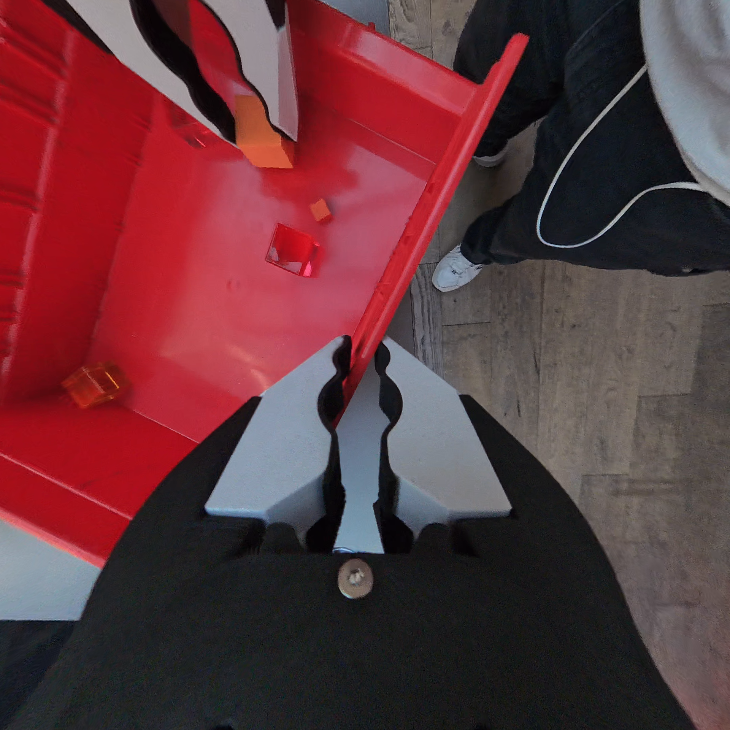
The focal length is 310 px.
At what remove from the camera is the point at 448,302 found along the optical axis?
1.043 meters

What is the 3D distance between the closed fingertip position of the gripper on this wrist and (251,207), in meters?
0.134

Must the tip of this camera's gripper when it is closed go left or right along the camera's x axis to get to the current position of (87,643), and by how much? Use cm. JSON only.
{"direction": "left", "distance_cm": 4.2}

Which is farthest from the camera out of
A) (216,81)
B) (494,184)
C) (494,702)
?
(494,184)

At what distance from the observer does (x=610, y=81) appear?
0.230m

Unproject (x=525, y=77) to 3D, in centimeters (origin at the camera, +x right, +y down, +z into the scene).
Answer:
(19.0, -34.1, 36.3)

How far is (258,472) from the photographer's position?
72 mm

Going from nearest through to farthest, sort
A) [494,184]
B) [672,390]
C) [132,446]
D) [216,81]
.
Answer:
1. [216,81]
2. [132,446]
3. [494,184]
4. [672,390]

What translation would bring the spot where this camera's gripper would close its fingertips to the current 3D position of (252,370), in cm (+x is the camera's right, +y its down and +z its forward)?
(-8.6, 1.8, 8.1)

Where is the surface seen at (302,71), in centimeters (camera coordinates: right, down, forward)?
(-3.4, -16.0, 16.7)

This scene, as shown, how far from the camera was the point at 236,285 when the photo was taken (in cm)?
22.1

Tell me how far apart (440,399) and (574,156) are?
0.330m

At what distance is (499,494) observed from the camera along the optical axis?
0.219 feet

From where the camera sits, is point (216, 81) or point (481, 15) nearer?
point (216, 81)

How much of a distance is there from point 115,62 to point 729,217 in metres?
0.404

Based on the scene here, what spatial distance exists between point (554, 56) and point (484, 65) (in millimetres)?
111

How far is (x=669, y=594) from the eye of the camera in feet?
4.064

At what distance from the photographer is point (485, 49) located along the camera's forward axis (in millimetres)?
369

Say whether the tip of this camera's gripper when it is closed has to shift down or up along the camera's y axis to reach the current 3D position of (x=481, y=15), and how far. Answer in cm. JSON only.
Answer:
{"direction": "up", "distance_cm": 41.1}

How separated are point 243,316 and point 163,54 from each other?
0.446ft

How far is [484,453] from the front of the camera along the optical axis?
0.076 m

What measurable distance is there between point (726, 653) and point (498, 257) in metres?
1.978

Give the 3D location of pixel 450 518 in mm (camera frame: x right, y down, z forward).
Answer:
(18, 32, 63)

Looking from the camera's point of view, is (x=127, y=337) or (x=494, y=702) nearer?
(x=494, y=702)

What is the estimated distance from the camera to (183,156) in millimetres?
206

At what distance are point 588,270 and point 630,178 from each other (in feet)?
2.965
